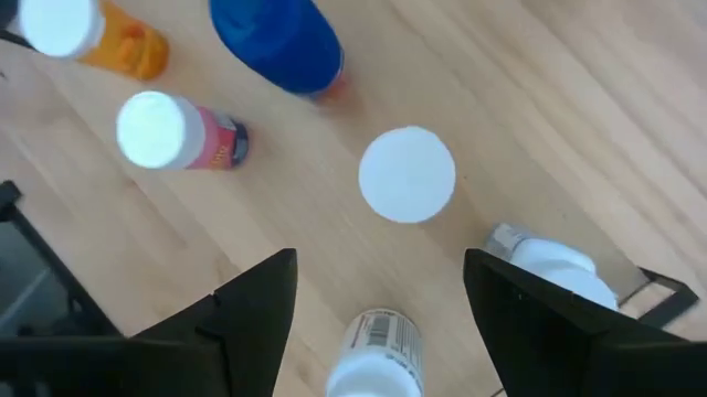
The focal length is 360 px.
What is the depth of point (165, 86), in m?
0.256
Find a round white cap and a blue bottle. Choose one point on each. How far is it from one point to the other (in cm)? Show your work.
Round white cap: at (405, 170), depth ≈ 17.0 cm
Blue bottle: at (276, 32), depth ≈ 14.9 cm
Gap in the image plane ≈ 8.0 cm
Depth gap = 17.0 − 14.9 = 2.1 cm
Total distance = √(gap in the image plane² + depth gap²) = √(8.0² + 2.1²) = 8.3 cm
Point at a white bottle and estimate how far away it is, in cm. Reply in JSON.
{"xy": [544, 257], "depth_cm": 16.1}
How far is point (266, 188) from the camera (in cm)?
24.9
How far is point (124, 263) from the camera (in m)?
0.440
